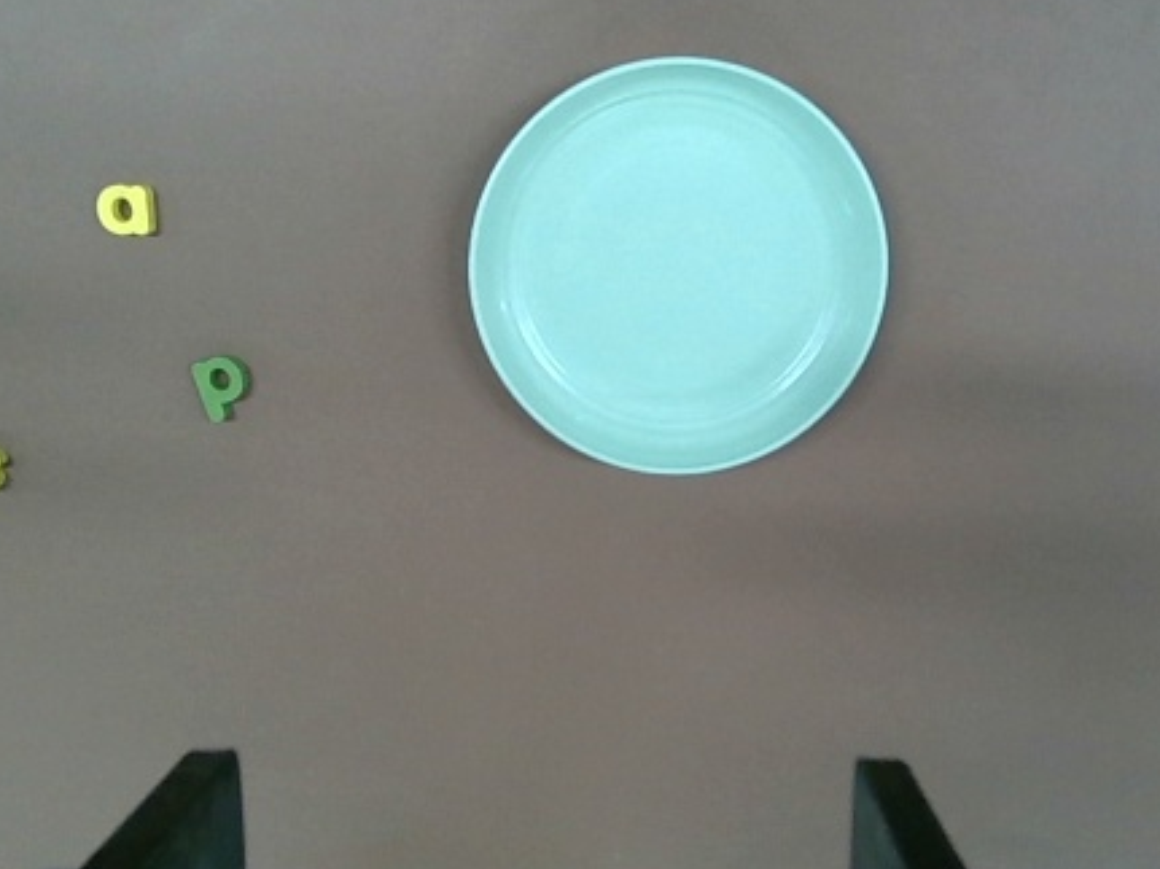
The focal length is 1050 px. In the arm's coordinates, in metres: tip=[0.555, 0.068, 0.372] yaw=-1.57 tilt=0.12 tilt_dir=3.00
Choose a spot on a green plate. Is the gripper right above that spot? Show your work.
Green plate: pixel (679, 265)
Where the gripper would land: (609, 349)
Error right in the picture ≈ 0.035 m
Error up in the picture ≈ 0.042 m
Picture right, in the arm's axes = (cos(yaw), sin(yaw)) = (cos(-1.57), sin(-1.57)) = (0.001, -1.000)
Picture up, in the arm's axes = (-sin(yaw), cos(yaw)) = (1.000, 0.001)
Move = error right × picture right + error up × picture up = 0.035 × (0.001, -1.000) + 0.042 × (1.000, 0.001) = (0.042, -0.035) m
Goal = tip + move = (0.555, 0.068) + (0.042, -0.035) = (0.597, 0.033) m
Length of the move = √(0.042² + (-0.035)²) = 0.055 m
Lined up (within 0.02 m)? 0.055 ≥ 0.02, so no
